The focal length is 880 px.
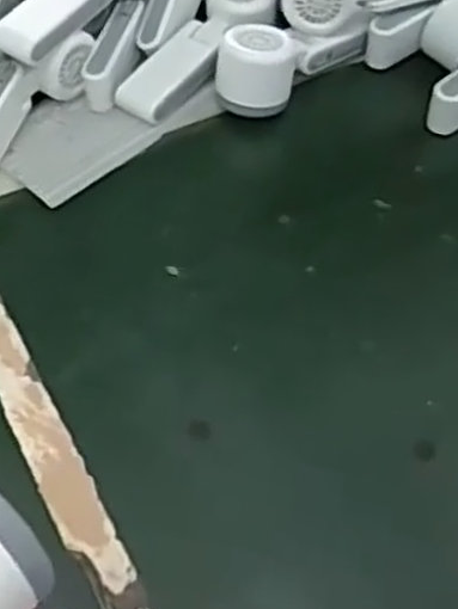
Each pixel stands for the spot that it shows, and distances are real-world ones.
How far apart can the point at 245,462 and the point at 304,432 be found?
0.04 metres

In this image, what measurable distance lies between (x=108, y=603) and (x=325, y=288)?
0.25 m

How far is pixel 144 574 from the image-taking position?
47.9 centimetres

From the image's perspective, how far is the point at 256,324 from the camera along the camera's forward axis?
58.1cm

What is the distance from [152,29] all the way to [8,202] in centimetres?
18.8

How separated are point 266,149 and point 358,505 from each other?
0.29 meters

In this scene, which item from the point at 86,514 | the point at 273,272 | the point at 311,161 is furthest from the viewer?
the point at 311,161

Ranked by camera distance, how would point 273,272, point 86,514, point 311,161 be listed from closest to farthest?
point 86,514 → point 273,272 → point 311,161

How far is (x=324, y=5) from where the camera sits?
66.4 cm

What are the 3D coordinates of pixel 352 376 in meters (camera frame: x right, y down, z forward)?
(0.077, 0.044, 0.561)

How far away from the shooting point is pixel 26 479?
505 millimetres

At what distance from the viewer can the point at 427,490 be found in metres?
0.51

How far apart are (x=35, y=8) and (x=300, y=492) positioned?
403 mm

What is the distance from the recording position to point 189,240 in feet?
1.98

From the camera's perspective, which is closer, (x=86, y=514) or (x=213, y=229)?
(x=86, y=514)

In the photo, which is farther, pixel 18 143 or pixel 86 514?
pixel 18 143

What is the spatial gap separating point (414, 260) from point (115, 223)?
0.21 metres

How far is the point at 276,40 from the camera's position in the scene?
64.8 cm

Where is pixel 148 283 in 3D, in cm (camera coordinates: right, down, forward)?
(-5.4, -1.4, 58.7)

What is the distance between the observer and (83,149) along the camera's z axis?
2.148ft

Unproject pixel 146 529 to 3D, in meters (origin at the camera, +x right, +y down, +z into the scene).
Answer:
(-0.045, 0.121, 0.491)

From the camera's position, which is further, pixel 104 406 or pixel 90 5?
pixel 90 5

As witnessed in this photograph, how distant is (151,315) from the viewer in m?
0.58
